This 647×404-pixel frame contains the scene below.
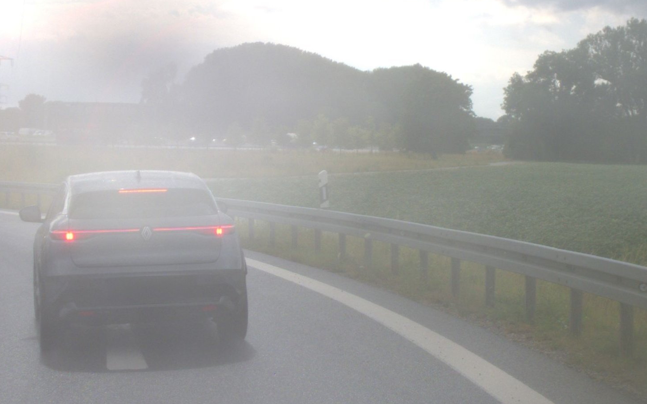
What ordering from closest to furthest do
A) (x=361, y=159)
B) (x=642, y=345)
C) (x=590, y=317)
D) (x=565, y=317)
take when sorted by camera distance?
(x=642, y=345) < (x=590, y=317) < (x=565, y=317) < (x=361, y=159)

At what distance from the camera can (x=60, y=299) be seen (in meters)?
11.7

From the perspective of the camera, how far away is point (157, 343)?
11805mm

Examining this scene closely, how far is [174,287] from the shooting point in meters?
11.8

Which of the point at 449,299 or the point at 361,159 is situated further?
the point at 361,159

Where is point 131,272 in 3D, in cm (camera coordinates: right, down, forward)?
(-149, 54, 1176)

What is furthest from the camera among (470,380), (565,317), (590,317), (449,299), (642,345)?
(449,299)

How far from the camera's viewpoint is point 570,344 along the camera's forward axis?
12646 millimetres

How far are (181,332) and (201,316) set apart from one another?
19cm

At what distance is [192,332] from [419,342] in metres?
2.07

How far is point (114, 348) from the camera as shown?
1173cm

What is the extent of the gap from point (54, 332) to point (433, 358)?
2.92 m

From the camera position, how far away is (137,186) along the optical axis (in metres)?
11.8

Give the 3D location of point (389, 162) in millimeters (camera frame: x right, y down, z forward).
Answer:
(976, -579, 22654)

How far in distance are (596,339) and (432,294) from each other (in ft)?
13.8

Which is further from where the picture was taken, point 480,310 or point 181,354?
point 480,310

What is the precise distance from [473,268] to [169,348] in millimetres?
5784

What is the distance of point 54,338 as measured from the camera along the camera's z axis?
11642 millimetres

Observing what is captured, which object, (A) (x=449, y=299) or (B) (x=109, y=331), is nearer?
(B) (x=109, y=331)

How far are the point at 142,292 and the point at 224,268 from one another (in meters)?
0.67

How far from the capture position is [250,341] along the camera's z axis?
1184cm

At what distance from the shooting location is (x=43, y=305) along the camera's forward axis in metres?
11.7

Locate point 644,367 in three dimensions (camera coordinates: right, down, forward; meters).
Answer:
(2.34, 1.20, 11.18)
